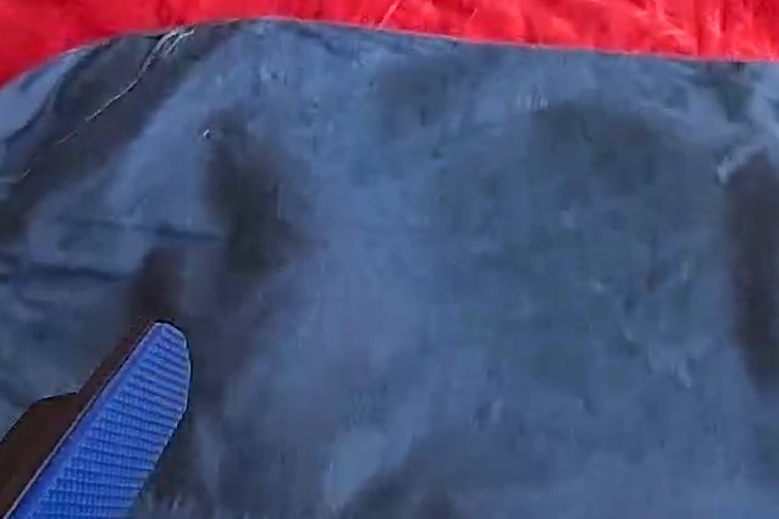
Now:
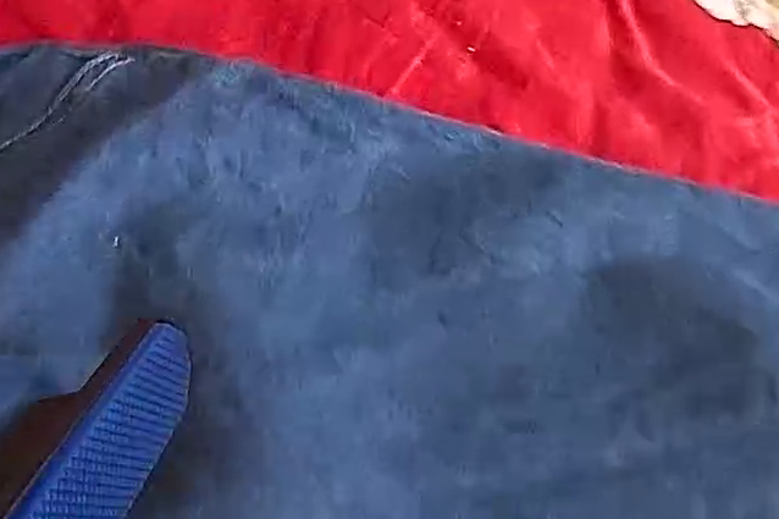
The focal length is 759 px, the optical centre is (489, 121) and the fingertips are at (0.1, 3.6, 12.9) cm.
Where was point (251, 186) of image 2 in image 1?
[294, 87]
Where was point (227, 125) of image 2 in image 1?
[271, 51]
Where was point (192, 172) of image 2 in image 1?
[252, 84]
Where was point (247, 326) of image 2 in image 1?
[304, 168]
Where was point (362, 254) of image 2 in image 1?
[374, 120]
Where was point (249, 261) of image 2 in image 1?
[299, 131]
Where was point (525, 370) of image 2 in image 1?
[497, 175]
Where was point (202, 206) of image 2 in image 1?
[262, 104]
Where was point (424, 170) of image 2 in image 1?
[409, 64]
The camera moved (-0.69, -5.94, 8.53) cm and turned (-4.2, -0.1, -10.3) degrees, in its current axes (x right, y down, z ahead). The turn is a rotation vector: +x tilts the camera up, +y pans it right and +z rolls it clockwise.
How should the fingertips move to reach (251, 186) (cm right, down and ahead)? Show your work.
Same point in image 1: (294, 87)
Lens distortion: small
With the camera's turn undone = (294, 87) rotated by (4.2, 0.1, 10.3) degrees = (308, -3)
Shift in y = -3 − 186 = -189 px
Pixels from centre = -3 − 121 = -124 px
Depth = (focal length × move down − pixels from centre × move ahead) / shift = (759 × (-5.94) − (-124) × 8.53) / (-189) = (-4508.46 − (-1057.72)) / (-189) = -3450.74 / (-189) = 18.3 cm
Right of the camera ≈ -6.0 cm
Down from the camera ≈ 1.6 cm
From the fingertips = (right, down, depth) − fingertips = (-6.0, 1.6, 18.3) − (0.1, 3.6, 12.9) = (-6.1, -2.0, 5.4) cm
Would the fingertips close on that exact spot? no
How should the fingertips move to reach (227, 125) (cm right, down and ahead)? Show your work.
Same point in image 1: (271, 51)
Lens distortion: small
With the camera's turn undone = (271, 51) rotated by (4.2, 0.1, 10.3) degrees = (291, -44)
Shift in y = -44 − 125 = -169 px
Pixels from centre = -44 − 121 = -165 px
Depth = (focal length × move down − pixels from centre × move ahead) / shift = (759 × (-5.94) − (-165) × 8.53) / (-169) = (-4508.46 − (-1407.45)) / (-169) = -3101.01 / (-169) = 18.3 cm
Right of the camera ≈ -6.6 cm
Down from the camera ≈ 0.1 cm
From the fingertips = (right, down, depth) − fingertips = (-6.6, 0.1, 18.3) − (0.1, 3.6, 12.9) = (-6.7, -3.5, 5.4) cm
Would the fingertips close on that exact spot? no
